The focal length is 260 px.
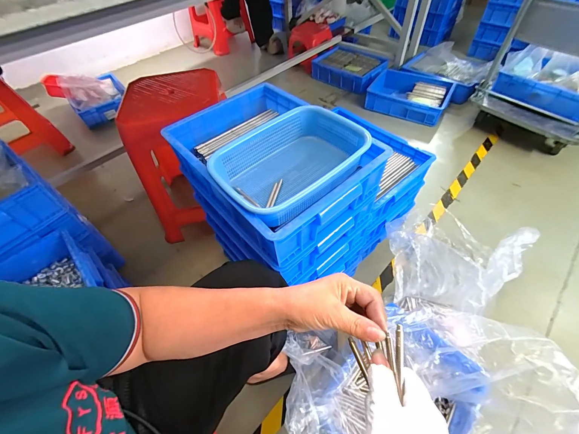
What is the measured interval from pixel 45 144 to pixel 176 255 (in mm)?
893

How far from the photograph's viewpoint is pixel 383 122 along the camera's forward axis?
1461 millimetres

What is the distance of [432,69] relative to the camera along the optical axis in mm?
1541

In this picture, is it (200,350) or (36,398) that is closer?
(36,398)

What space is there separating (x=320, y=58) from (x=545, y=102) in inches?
47.57

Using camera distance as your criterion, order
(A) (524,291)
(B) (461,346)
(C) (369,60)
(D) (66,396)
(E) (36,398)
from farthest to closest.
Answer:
(C) (369,60) > (A) (524,291) > (B) (461,346) > (D) (66,396) > (E) (36,398)

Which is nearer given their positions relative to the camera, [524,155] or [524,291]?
[524,291]

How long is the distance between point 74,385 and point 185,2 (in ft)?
2.483

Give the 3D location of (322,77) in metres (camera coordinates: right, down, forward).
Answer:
(0.216, -0.916, 1.730)

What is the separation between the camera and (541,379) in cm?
46.2

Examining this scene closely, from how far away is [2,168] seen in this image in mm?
707

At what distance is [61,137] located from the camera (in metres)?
1.277

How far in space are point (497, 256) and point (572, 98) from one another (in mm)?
945

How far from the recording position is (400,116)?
143.2 cm

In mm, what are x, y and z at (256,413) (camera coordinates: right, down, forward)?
(-83, 501, 672)

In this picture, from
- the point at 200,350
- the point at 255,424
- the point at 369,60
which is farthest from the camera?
the point at 369,60

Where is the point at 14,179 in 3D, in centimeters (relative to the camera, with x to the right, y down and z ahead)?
(-68.8, -9.4, 66.0)

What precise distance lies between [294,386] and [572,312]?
0.893 m

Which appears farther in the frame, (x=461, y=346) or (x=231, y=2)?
(x=231, y=2)

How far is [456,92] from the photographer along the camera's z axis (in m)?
1.426

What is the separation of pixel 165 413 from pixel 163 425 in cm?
1.4

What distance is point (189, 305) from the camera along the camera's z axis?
0.328 meters

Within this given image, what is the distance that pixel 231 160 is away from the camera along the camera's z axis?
531mm
